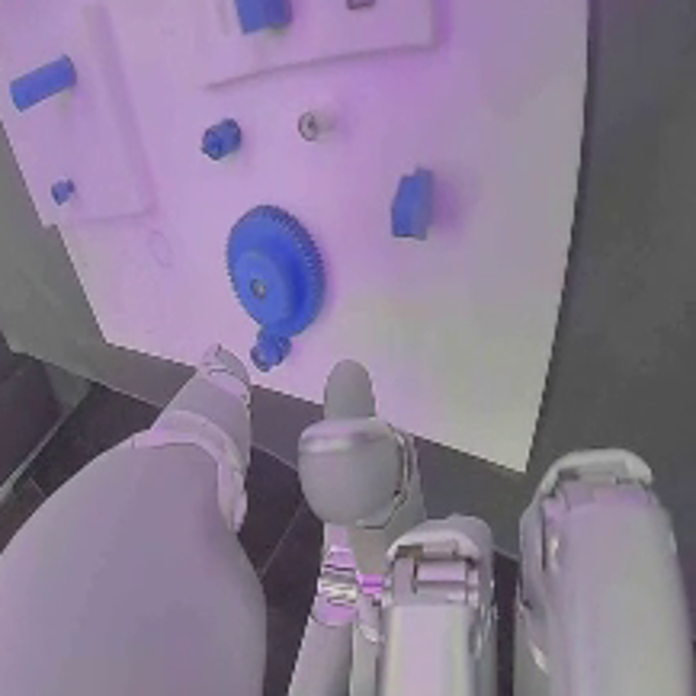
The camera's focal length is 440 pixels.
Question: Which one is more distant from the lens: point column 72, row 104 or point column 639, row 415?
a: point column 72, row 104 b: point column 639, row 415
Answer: a

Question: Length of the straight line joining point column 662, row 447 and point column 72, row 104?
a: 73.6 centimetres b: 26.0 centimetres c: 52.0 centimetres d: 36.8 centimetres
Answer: d

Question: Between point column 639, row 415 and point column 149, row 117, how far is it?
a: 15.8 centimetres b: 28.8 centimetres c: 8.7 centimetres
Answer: b

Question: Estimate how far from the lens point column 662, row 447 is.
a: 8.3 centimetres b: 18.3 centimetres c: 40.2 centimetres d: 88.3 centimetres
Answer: b

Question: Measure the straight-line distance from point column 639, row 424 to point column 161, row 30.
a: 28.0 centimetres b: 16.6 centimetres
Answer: a

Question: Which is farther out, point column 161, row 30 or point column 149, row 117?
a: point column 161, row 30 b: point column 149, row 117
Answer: b

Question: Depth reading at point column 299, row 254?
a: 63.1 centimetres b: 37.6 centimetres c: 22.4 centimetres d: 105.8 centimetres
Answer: c

